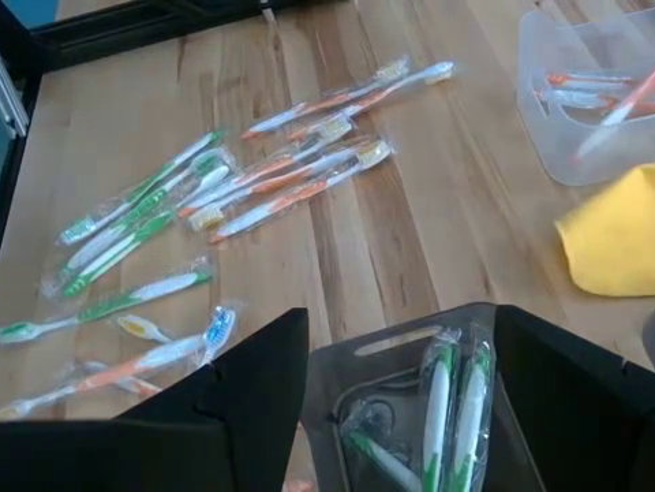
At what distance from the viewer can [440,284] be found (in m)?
0.346

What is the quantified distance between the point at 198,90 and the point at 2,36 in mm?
248

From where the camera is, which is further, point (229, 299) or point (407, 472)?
point (229, 299)

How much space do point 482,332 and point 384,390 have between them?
93mm

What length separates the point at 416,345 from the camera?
0.264 m

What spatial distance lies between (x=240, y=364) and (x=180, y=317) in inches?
13.02

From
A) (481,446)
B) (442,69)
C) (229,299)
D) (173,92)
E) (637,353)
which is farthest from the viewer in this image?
(173,92)

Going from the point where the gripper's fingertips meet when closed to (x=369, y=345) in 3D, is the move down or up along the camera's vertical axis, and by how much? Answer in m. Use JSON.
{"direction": "down", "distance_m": 0.040}

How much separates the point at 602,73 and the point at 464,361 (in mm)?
333

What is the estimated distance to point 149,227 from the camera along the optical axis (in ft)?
1.421

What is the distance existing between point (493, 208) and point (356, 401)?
0.640 ft

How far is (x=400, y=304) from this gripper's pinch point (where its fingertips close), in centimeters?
24.3

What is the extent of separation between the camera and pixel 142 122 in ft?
1.699

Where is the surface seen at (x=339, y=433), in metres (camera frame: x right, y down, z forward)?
(0.009, 0.130, 0.306)

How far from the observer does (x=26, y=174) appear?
20.27 inches

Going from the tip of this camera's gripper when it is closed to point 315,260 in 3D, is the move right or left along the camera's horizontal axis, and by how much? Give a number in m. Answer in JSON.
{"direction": "left", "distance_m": 0.029}

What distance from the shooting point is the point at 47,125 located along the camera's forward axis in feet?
1.812

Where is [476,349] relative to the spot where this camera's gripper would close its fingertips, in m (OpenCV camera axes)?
(0.067, 0.041, 0.143)

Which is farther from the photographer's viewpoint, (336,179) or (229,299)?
(336,179)

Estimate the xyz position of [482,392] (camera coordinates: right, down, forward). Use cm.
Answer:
(8.8, 8.3, 24.3)

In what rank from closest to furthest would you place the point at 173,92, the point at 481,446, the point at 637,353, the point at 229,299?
1. the point at 481,446
2. the point at 637,353
3. the point at 229,299
4. the point at 173,92

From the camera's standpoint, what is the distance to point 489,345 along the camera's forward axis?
0.249 metres

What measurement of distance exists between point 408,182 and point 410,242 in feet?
0.206

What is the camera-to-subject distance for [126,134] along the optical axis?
513 mm

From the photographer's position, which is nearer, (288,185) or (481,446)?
(481,446)

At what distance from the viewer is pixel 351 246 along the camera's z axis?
38.0 centimetres

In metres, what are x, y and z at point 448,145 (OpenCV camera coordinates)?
(0.115, -0.095, 0.411)
